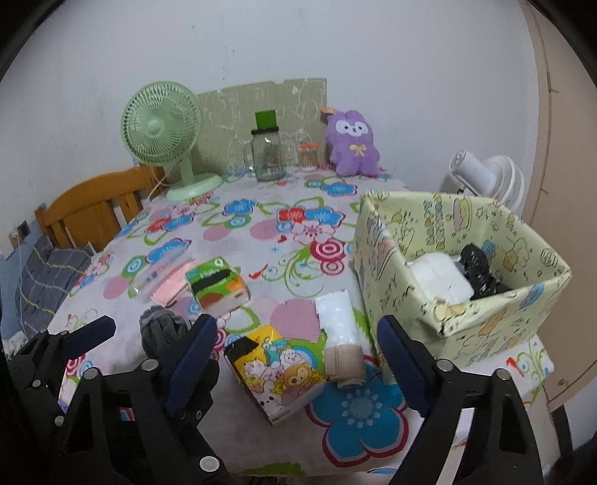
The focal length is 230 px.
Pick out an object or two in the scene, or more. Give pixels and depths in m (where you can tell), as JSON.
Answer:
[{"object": "patterned box", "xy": [496, 324]}, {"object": "floral tablecloth", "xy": [261, 227], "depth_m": 0.380}, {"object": "green fan", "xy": [162, 128], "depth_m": 0.397}, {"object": "yellow cartoon tissue pack", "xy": [278, 367], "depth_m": 0.158}]

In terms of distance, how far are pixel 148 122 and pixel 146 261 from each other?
1.067ft

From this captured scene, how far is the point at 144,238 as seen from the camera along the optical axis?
15.72 inches

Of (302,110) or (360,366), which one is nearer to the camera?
(360,366)

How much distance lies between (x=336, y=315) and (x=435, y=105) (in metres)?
0.81

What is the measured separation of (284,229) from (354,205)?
15.0 centimetres

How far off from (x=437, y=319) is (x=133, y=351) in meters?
0.28

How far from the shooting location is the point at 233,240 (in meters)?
0.35

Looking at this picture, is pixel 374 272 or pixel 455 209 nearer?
pixel 374 272

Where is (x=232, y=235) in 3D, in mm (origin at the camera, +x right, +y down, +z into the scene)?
(-105, -34, 369)

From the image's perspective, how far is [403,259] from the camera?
0.426 ft

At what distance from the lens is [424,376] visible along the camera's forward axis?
63 mm

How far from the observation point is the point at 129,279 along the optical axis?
0.966 ft

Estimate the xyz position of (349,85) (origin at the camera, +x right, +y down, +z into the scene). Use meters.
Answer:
(0.159, -0.517, 0.544)

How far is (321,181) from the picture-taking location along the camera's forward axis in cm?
55.4

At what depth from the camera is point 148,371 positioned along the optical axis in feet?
0.20

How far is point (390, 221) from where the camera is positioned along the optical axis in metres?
0.23

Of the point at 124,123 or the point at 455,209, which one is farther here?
the point at 124,123
